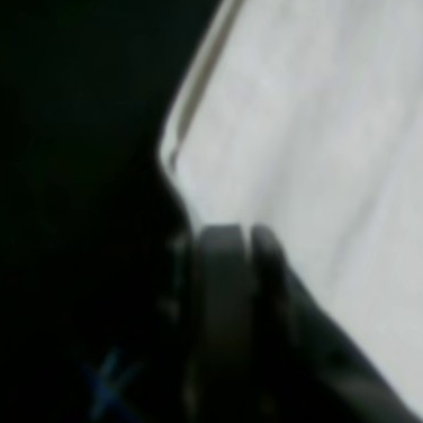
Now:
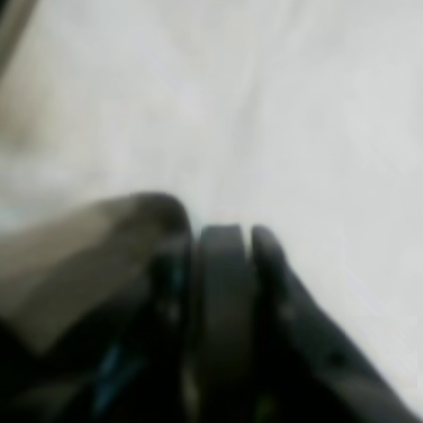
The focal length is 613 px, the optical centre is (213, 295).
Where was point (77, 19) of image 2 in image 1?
out of view
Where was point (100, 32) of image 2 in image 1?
out of view
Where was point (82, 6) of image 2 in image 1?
out of view
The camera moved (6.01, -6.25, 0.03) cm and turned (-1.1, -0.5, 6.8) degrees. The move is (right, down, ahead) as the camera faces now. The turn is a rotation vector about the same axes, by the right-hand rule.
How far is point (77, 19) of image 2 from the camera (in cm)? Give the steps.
In image 1: out of view, so can't triangulate
Depth ≈ 14.3 cm
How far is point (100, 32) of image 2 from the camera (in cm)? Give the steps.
In image 1: out of view, so can't triangulate
Depth ≈ 14.5 cm
